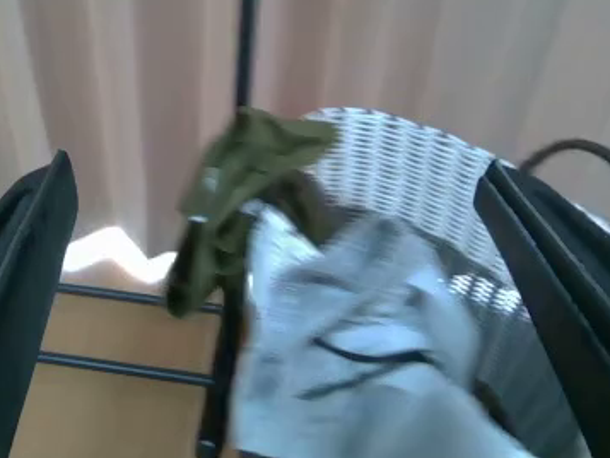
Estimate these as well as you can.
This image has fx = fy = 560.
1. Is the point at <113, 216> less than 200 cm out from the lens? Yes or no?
Yes
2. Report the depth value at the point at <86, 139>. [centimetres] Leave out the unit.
92.8
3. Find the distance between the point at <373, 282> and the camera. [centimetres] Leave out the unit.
38.4
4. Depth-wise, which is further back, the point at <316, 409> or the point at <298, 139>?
point at <298, 139>
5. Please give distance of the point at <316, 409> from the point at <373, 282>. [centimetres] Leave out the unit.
10.1
